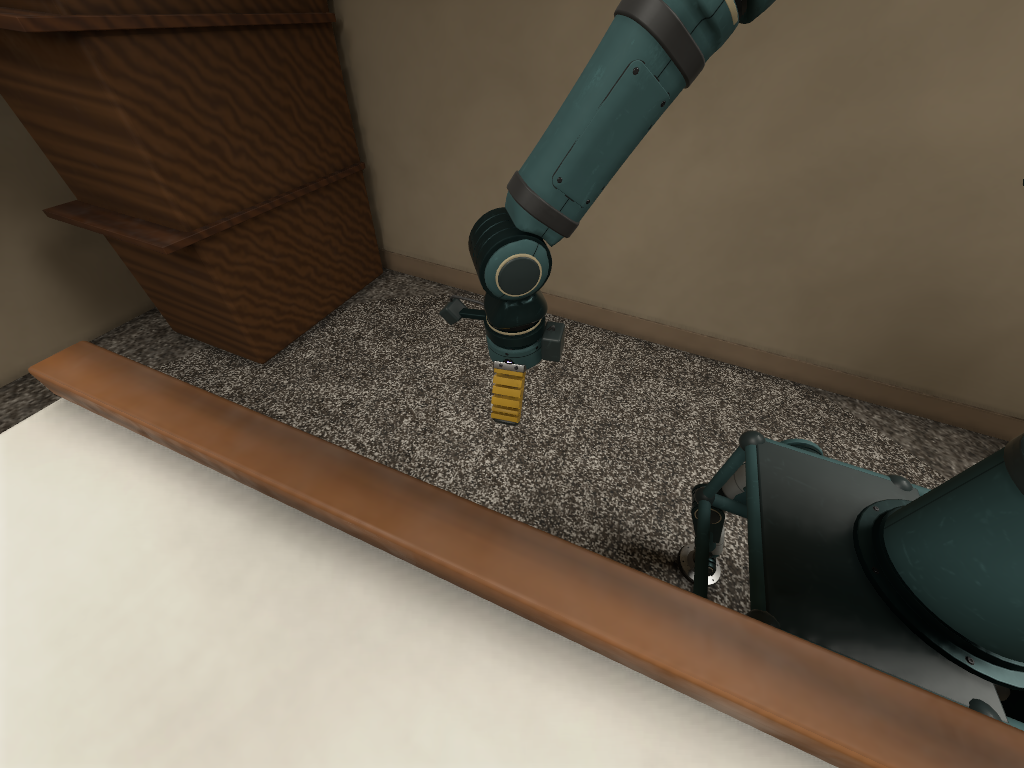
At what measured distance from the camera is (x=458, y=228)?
1525 mm

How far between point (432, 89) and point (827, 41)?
1.049 m

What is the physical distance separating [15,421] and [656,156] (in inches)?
79.35

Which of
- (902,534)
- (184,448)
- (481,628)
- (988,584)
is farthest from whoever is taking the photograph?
(902,534)

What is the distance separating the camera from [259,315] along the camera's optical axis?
48.57 inches

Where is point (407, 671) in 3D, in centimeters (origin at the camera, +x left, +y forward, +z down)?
(4.4, 16.1, 12.1)

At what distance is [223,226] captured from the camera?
1029 millimetres

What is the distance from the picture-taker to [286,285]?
4.245ft

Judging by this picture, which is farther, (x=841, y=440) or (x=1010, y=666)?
(x=841, y=440)

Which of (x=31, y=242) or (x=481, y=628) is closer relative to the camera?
(x=481, y=628)

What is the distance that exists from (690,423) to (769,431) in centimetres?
25.4

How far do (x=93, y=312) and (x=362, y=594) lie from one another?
1.843 metres

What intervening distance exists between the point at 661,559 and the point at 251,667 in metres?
0.954

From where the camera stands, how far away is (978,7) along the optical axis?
2.476 feet

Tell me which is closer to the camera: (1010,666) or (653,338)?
(1010,666)

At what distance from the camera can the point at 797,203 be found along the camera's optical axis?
106.4 cm

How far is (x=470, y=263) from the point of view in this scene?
1613mm

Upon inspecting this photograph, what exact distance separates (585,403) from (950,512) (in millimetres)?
915

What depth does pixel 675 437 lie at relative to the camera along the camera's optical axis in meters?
1.192

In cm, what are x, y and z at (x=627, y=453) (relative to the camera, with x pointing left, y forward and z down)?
(-34.6, 114.0, 20.8)

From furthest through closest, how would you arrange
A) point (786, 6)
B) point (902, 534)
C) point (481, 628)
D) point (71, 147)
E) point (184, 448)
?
1. point (71, 147)
2. point (786, 6)
3. point (902, 534)
4. point (184, 448)
5. point (481, 628)

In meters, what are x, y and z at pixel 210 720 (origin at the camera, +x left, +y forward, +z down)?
(0.116, 0.147, 0.130)

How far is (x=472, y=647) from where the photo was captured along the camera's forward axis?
0.168 m
